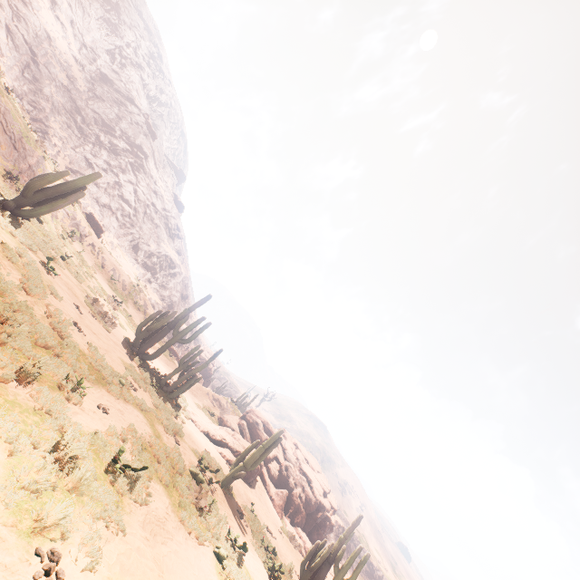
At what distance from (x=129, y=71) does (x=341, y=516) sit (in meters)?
101

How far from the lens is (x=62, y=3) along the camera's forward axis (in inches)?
1715

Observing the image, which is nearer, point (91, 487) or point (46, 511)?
point (46, 511)

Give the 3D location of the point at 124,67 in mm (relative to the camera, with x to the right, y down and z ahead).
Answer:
(-33221, -44689, 58250)

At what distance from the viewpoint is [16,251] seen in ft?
31.2

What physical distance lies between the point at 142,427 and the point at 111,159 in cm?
4570

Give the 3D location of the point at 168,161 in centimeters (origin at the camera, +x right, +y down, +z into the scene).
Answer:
(-2753, -2896, 6550)

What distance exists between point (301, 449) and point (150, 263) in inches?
1360

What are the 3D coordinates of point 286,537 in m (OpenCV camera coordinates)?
(-0.20, 15.30, 17.91)

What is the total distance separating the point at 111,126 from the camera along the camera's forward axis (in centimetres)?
4503

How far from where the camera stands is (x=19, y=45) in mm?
31531

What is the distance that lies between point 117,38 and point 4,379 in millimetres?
78373

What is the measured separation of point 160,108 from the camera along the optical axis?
68812 mm

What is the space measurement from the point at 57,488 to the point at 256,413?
24.6 m

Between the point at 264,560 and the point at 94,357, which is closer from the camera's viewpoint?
the point at 94,357

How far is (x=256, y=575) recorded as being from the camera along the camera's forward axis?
9227 mm

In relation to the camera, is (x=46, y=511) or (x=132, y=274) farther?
(x=132, y=274)

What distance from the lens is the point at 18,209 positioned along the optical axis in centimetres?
1270

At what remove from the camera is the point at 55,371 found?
6832mm

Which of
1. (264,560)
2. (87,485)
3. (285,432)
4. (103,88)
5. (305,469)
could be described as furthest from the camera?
(103,88)

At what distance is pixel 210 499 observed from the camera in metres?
10.0

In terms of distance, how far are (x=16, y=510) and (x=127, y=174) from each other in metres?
50.7

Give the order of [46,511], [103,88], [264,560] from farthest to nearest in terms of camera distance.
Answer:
[103,88] > [264,560] > [46,511]
